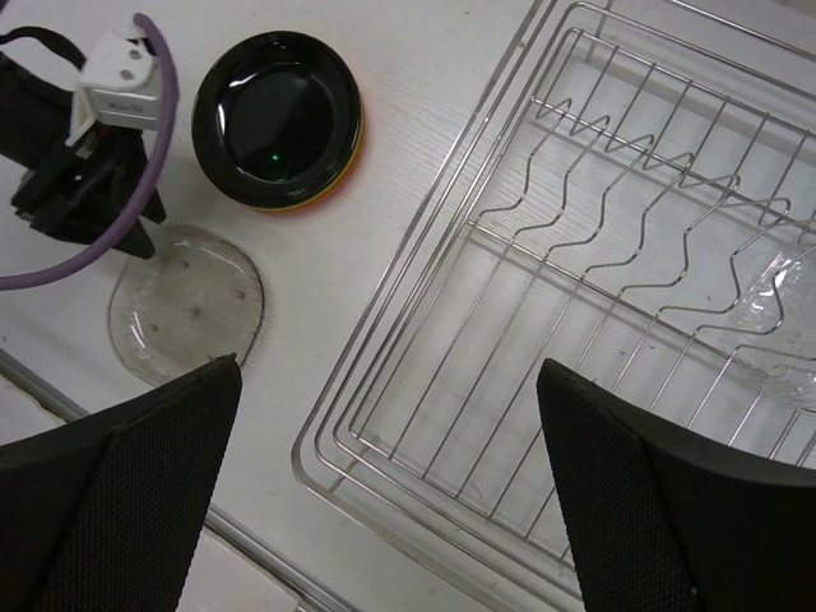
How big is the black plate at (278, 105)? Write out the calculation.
True size ~ 15.1 cm
Edges: (277, 32), (277, 209)
Size in the image = 209 - 32 = 177 px
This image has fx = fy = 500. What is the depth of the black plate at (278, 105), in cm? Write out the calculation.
Depth = focal length * true size / size in the image = 500 * 15.1 / 177 = 42.7 cm
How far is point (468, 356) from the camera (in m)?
0.413
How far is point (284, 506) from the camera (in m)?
0.436
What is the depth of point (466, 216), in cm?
41.6
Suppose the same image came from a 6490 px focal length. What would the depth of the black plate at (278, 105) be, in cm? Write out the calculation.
Depth = focal length * true size / size in the image = 6490 * 15.1 / 177 = 553.7 cm
